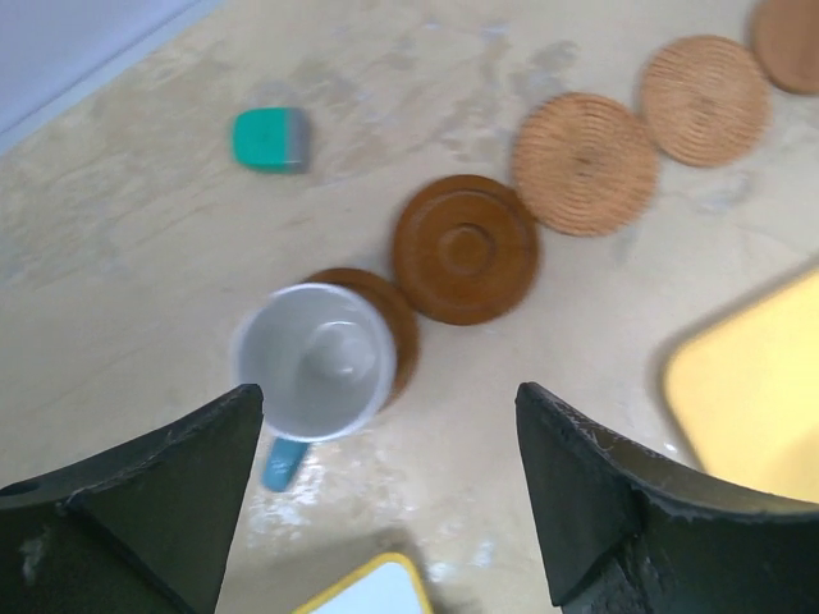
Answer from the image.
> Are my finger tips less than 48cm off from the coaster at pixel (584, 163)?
Yes.
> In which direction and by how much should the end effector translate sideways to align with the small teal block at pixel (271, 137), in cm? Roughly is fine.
Left: 9cm.
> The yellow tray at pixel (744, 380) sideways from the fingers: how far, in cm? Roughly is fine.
Right: 25cm.
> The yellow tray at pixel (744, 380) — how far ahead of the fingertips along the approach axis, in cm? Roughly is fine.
Approx. 12cm.
